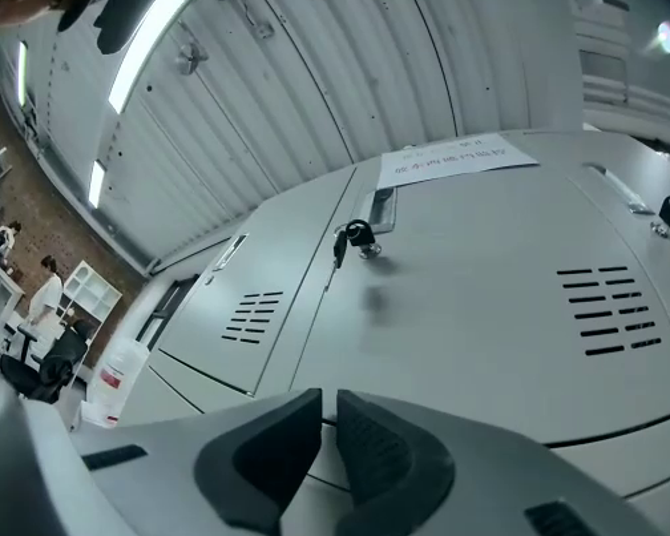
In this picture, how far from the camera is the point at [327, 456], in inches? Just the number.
3.2
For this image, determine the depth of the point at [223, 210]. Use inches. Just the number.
82.6
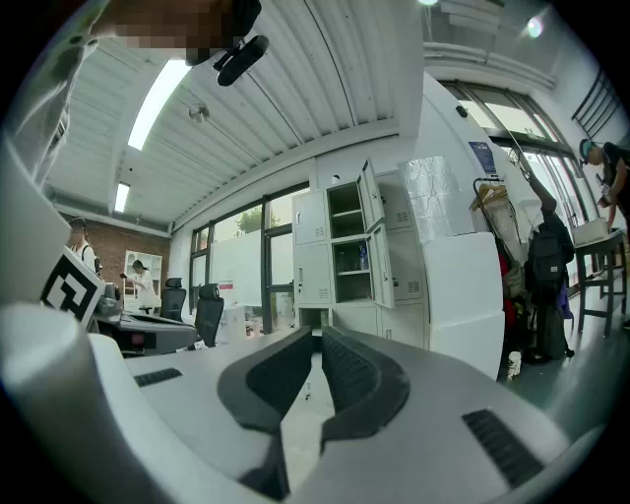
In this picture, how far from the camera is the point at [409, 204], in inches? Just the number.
35.0
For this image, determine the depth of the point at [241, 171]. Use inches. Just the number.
85.5
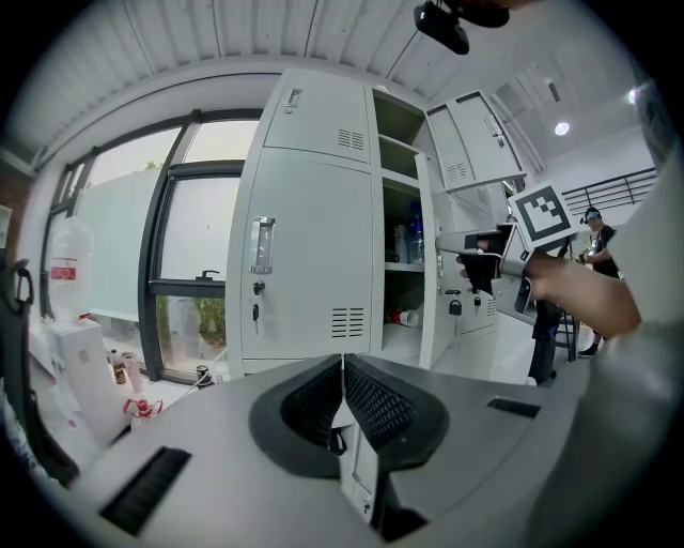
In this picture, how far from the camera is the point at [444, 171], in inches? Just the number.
17.4
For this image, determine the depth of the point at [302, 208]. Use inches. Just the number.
12.1
